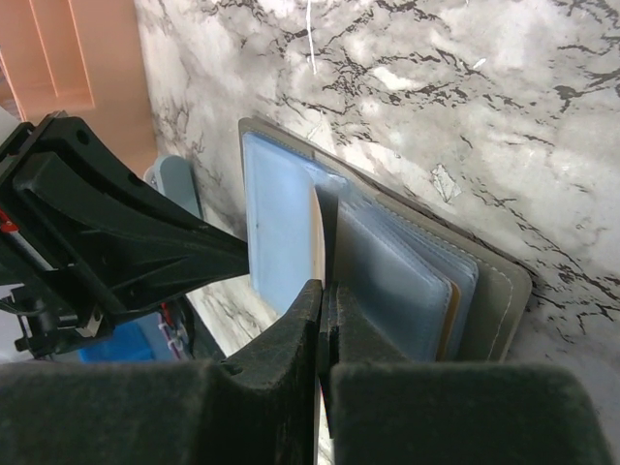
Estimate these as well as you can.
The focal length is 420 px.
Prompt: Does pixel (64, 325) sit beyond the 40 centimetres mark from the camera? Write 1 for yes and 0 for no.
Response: 0

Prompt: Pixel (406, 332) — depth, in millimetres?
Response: 132 millimetres

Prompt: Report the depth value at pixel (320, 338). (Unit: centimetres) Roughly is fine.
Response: 10 centimetres

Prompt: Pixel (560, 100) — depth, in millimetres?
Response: 90 millimetres

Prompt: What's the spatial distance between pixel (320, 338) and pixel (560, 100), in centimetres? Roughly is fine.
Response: 8 centimetres

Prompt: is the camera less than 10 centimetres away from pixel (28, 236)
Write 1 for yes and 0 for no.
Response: 0

